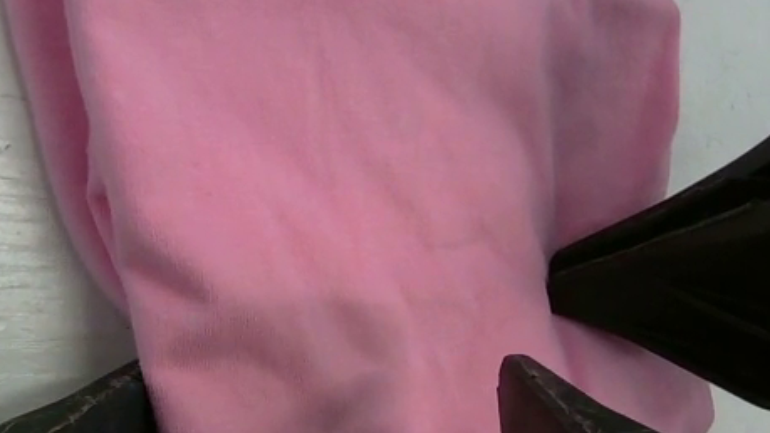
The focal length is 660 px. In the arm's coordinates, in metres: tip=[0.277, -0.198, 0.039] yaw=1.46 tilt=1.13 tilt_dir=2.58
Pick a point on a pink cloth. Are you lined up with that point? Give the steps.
Pink cloth: pixel (331, 111)
Spot straight below the gripper: (317, 368)
Offset right in the image ≈ 0.005 m
Offset up in the image ≈ 0.063 m
Image right, in the arm's axes = (cos(yaw), sin(yaw)) = (cos(1.46), sin(1.46)) = (0.111, 0.994)
Image up, in the arm's axes = (-sin(yaw), cos(yaw)) = (-0.994, 0.111)
Move = offset right × image right + offset up × image up = 0.005 × (0.111, 0.994) + 0.063 × (-0.994, 0.111) = (-0.062, 0.012) m
Target = tip + move = (0.277, -0.198) + (-0.062, 0.012) = (0.215, -0.186) m
Distance to move = √((-0.062)² + 0.012²) = 0.063 m
Lined up (within 0.02 m)? 0.063 ≥ 0.02, so no
